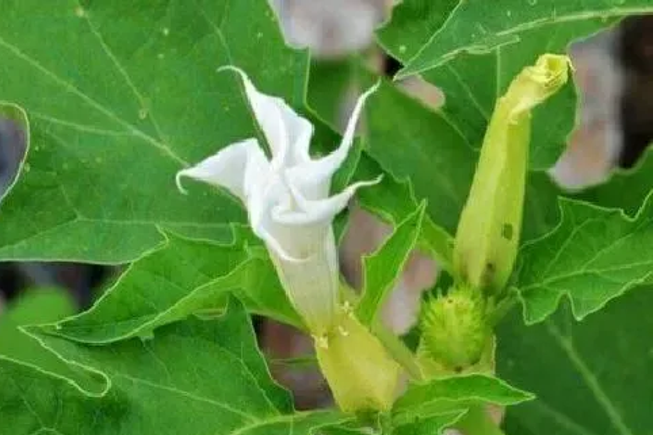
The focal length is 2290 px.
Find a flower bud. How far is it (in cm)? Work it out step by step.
Pixel: (501, 179)
Endpoints: (472, 285), (539, 57)
Size in pixels = sqrt((539 - 472)**2 + (285 - 57)**2) = 238 px
Real size ~ 4.9 cm
Depth = focal length * real size / size in pixels = 2290 * 4.9 / 238 = 47.1 cm
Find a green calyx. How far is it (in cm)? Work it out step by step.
Pixel: (356, 366)
Endpoints: (335, 317), (380, 411)
Size in pixels = sqrt((380 - 335)**2 + (411 - 317)**2) = 104 px
Real size ~ 2.1 cm
Depth = focal length * real size / size in pixels = 2290 * 2.1 / 104 = 46.2 cm
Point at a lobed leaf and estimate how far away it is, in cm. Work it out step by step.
Pixel: (183, 289)
Endpoints: (50, 329), (272, 267)
Size in pixels = sqrt((272 - 50)**2 + (329 - 267)**2) = 230 px
Real size ~ 4.7 cm
Depth = focal length * real size / size in pixels = 2290 * 4.7 / 230 = 46.8 cm
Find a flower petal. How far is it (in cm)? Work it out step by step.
Pixel: (327, 164)
Endpoints: (302, 194), (378, 83)
Size in pixels = sqrt((378 - 302)**2 + (194 - 83)**2) = 135 px
Real size ~ 2.5 cm
Depth = focal length * real size / size in pixels = 2290 * 2.5 / 135 = 42.4 cm
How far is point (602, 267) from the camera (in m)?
0.47
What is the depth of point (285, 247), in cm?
44.6
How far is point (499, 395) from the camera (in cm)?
44.8
